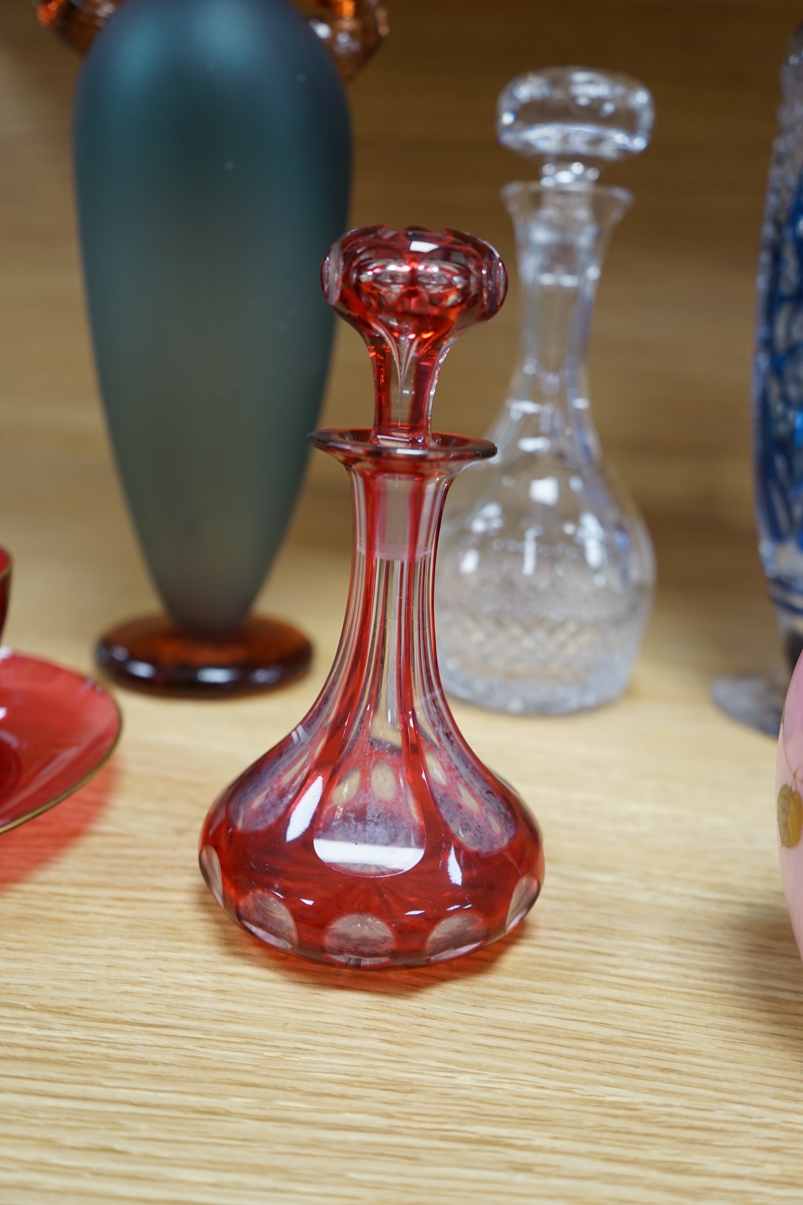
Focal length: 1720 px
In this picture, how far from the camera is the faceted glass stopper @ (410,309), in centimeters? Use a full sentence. The faceted glass stopper @ (410,309) sits 44.9 cm from the camera.
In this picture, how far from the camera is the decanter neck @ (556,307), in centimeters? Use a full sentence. The decanter neck @ (556,307) sits 65.5 cm from the camera.
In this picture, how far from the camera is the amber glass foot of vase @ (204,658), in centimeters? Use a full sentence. The amber glass foot of vase @ (204,658) sits 67.2 cm from the camera.
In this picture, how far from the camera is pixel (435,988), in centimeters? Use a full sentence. Pixel (435,988) sits 45.8 cm from the camera.
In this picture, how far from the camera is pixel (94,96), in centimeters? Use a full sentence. Pixel (94,96) sits 60.7 cm from the camera.
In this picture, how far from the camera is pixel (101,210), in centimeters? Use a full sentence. Pixel (101,210) sits 61.9 cm from the camera.
